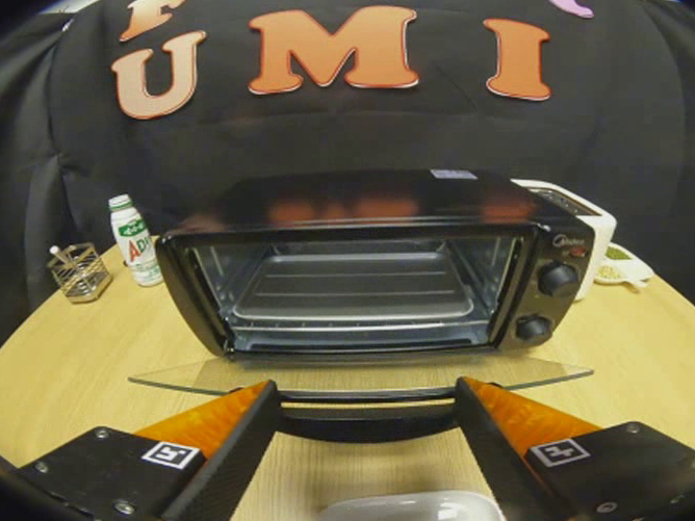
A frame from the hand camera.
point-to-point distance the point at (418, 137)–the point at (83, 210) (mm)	1143
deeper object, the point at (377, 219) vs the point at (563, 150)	point at (563, 150)
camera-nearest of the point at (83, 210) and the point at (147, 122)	point at (147, 122)
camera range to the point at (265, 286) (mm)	383
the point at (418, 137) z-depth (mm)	783
